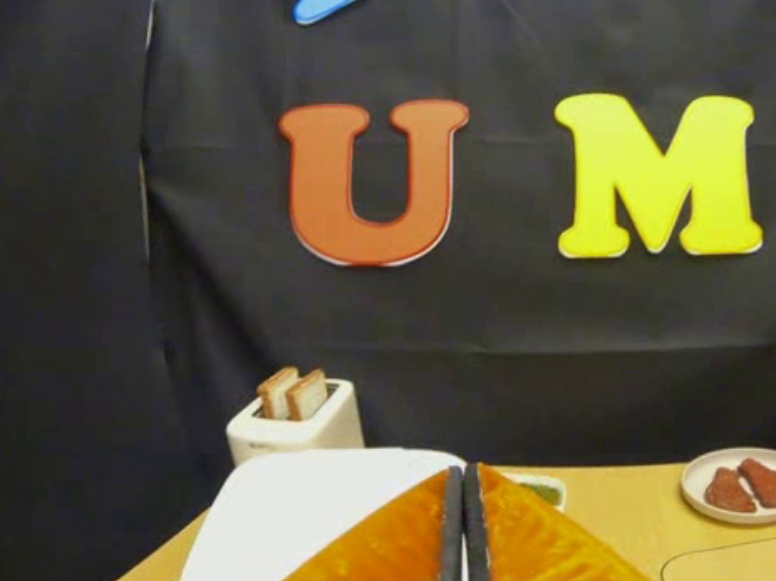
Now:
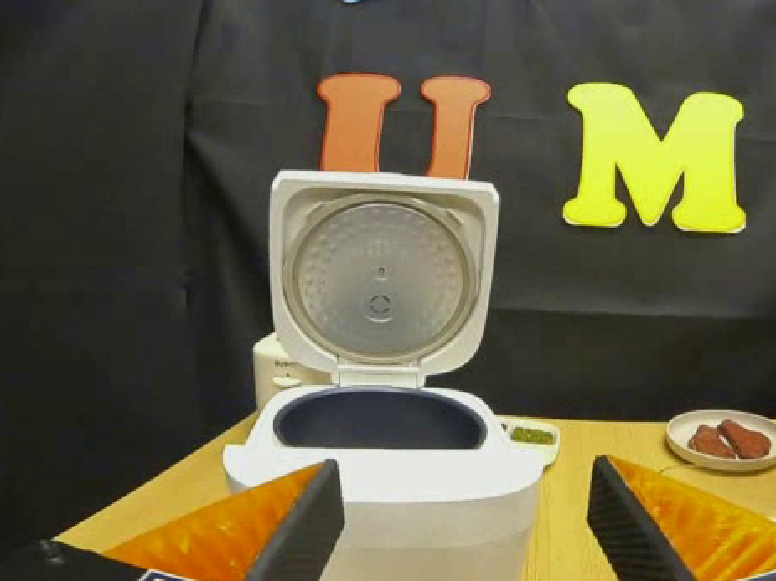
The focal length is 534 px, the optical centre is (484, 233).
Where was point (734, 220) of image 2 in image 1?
[750, 237]
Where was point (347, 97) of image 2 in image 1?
[312, 132]
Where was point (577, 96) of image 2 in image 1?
[566, 111]
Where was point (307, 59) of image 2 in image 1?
[265, 92]
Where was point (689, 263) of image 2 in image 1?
[702, 290]
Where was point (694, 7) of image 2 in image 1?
[689, 0]
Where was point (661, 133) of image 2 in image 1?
[662, 145]
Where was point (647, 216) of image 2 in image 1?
[653, 242]
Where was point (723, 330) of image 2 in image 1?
[743, 360]
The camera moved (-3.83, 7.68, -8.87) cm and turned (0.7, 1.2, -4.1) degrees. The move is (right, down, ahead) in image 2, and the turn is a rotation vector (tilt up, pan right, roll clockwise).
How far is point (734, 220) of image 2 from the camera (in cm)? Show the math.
Match in image 1: (750, 237)
Lens distortion: too large to triangulate
Depth by eye ≈ 89.0 cm
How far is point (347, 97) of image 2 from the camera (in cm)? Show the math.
Match in image 1: (312, 132)
Lens distortion: too large to triangulate
Depth by eye ≈ 91.2 cm
